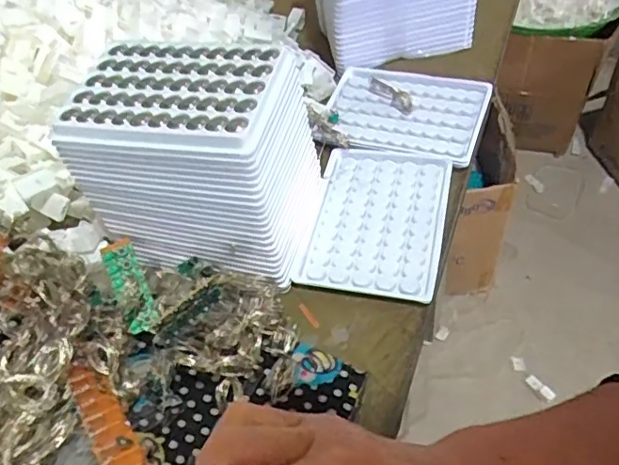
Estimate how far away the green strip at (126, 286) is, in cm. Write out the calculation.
Opposite edges: (114, 241), (147, 331)
Real size ≈ 6.3 cm
Size in the image = √((147 - 114)² + (331 - 241)²) = 96 px
Focal length ≈ 570 px
Depth = focal length · real size / size in the image = 570 · 6.3 / 96 = 37.4 cm
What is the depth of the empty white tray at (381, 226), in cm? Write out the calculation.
Opposite edges: (385, 151), (363, 294)
Real size ≈ 10.4 cm
Size in the image = √((385 - 363)² + (294 - 151)²) = 145 px
Depth = focal length · real size / size in the image = 570 · 10.4 / 145 = 40.9 cm
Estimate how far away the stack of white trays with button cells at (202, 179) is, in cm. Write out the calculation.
Opposite edges: (52, 143), (314, 143)
Real size ≈ 17.3 cm
Size in the image = 314 - 52 = 262 px
Depth = focal length · real size / size in the image = 570 · 17.3 / 262 = 37.6 cm
